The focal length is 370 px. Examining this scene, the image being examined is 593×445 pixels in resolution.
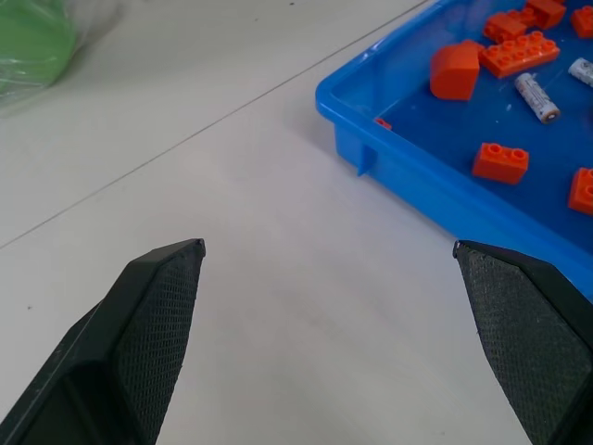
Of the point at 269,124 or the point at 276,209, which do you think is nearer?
the point at 276,209

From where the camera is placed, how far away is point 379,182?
261 mm

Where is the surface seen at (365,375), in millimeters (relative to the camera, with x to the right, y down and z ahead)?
(37, 79, 192)

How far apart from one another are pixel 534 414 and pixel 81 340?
8.2cm

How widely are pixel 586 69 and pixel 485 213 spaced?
20.5 cm

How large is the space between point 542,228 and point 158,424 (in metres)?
0.181

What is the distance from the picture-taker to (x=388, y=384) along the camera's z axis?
0.188m

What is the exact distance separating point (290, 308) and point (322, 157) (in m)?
0.121

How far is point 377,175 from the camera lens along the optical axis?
25.8 centimetres

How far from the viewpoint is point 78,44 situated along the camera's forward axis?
0.366m

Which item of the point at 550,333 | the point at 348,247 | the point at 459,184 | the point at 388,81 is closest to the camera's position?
the point at 550,333

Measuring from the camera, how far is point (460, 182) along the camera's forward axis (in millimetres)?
191

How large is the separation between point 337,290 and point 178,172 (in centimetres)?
15.5

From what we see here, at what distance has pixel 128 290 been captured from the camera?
0.069 metres

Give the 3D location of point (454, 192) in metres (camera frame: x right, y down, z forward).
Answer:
(0.084, -0.017, 0.192)

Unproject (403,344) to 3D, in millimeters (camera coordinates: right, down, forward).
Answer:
(59, 66, 199)

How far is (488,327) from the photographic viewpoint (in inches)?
3.31

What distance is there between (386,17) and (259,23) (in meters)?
0.130

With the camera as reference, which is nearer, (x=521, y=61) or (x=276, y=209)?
(x=276, y=209)

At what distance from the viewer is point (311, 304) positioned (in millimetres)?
216

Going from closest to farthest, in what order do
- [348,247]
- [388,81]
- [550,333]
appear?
[550,333]
[348,247]
[388,81]

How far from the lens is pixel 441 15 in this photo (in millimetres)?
270

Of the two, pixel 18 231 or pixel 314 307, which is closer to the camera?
pixel 314 307
